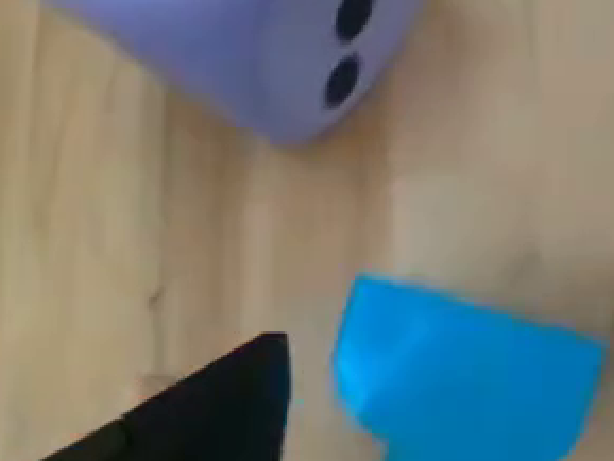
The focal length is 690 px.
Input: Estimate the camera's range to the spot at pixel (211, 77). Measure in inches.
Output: Approximately 6.5in.
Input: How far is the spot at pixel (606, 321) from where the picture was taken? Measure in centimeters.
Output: Roughly 18.1cm.
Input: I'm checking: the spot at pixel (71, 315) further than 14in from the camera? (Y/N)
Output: N
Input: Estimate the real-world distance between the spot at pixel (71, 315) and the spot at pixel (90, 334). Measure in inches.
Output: I get 0.4in.
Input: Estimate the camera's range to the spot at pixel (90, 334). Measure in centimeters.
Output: Looks like 23.7cm.
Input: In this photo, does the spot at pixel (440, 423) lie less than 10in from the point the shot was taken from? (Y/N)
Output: Y
